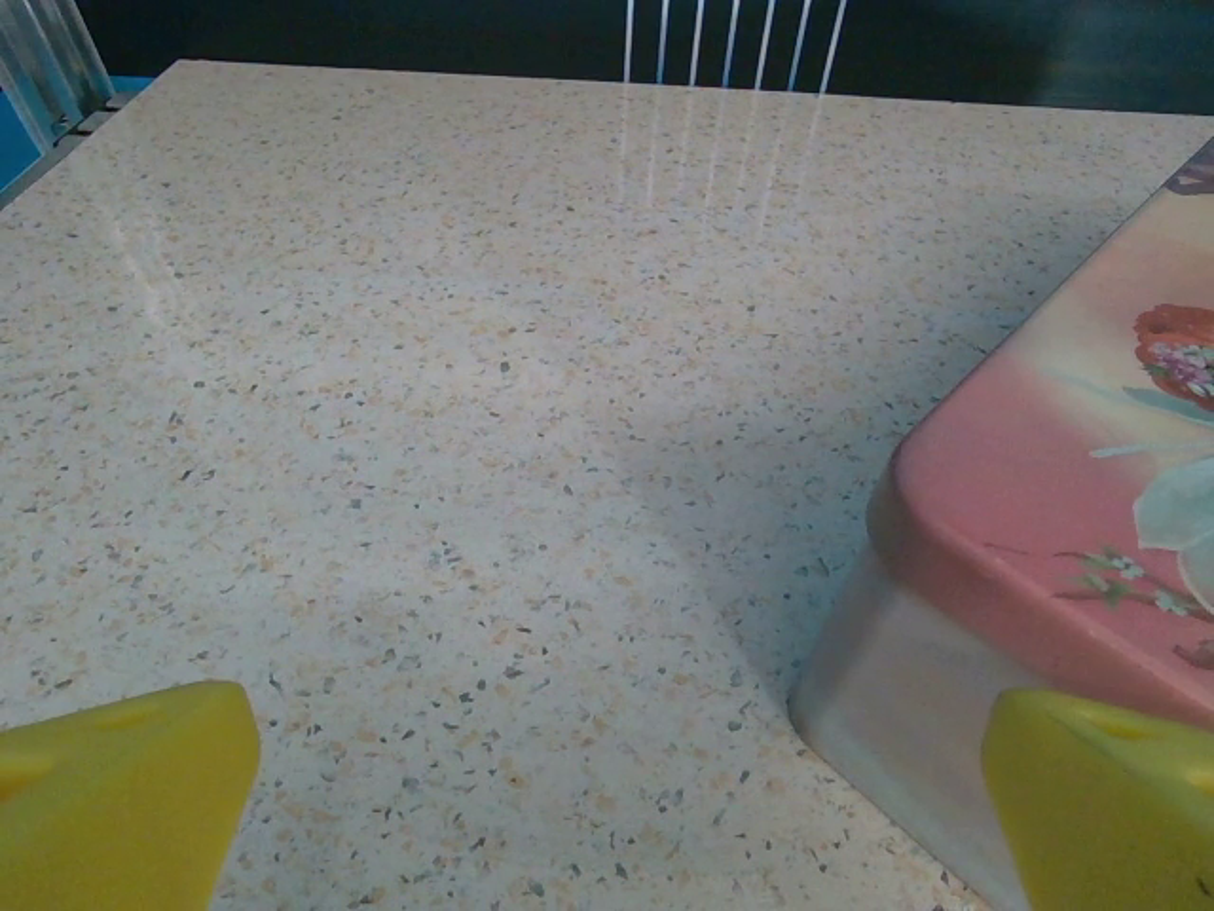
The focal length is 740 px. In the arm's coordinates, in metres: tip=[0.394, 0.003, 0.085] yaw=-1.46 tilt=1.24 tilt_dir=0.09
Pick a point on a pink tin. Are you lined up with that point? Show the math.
Pink tin: pixel (1038, 555)
Where the gripper would land if lowered straight down: (597, 885)
Gap right in the image: about 0.058 m
Gap up in the image: about 0.021 m
Image right, in the arm's axes = (cos(yaw), sin(yaw)) = (cos(-1.46), sin(-1.46)) = (0.111, -0.994)
Image up, in the arm's axes = (-sin(yaw), cos(yaw)) = (0.994, 0.111)
Move = gap right * image right + gap up * image up = 0.058 * (0.111, -0.994) + 0.021 * (0.994, 0.111) = (0.027, -0.055) m
Target = tip + move = (0.394, 0.003) + (0.027, -0.055) = (0.421, -0.052) m
Length of the move = sqrt(0.027^2 + (-0.055)^2) = 0.061 m
Lined up (within 0.02 m)? 0.061 >= 0.02, so no
